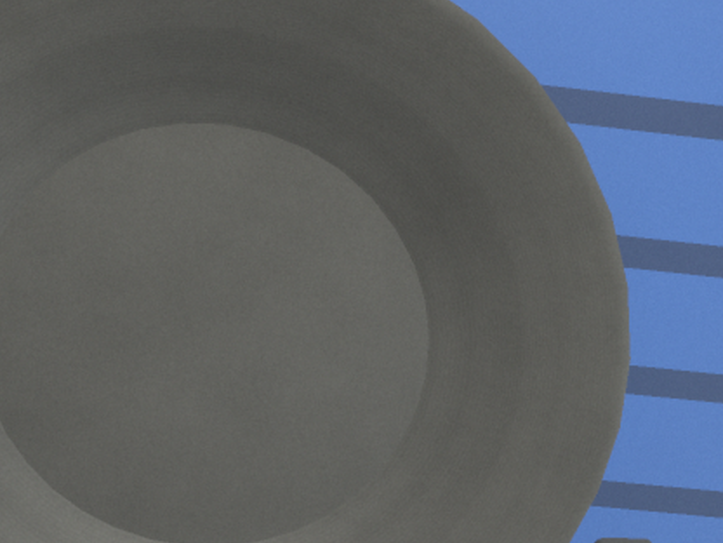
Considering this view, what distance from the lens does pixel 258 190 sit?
0.660 ft

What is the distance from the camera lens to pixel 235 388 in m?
0.213

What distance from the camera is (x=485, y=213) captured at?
0.197m

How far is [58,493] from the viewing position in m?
0.217

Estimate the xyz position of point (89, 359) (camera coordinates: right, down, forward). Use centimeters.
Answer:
(-6.2, 2.0, 20.8)

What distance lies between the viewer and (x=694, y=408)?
0.228m

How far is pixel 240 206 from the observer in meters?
0.202

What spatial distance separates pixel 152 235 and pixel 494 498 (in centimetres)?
9.8

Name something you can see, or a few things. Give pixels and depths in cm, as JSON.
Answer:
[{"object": "plate", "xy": [193, 319], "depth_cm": 20.8}]

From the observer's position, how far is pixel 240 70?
189mm

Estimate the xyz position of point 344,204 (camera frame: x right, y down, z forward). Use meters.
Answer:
(-0.004, -0.015, 0.203)

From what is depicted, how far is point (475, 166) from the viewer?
0.632 ft
